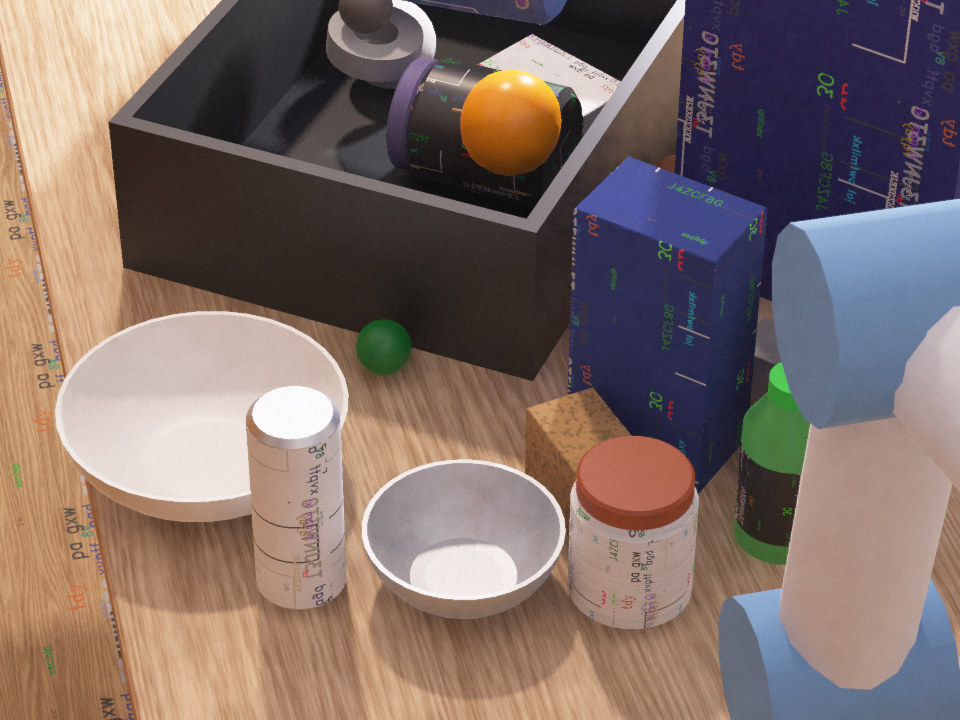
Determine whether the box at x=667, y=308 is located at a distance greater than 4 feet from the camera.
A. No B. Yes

B.

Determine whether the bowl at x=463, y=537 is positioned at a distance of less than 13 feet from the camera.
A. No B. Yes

B.

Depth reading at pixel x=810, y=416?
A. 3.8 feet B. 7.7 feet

A.

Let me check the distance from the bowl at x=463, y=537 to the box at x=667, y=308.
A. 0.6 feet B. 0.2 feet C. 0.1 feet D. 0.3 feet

A.

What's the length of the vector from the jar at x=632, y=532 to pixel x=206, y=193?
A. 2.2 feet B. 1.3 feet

B.

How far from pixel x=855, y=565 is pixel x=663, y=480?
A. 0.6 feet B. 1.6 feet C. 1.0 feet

C.

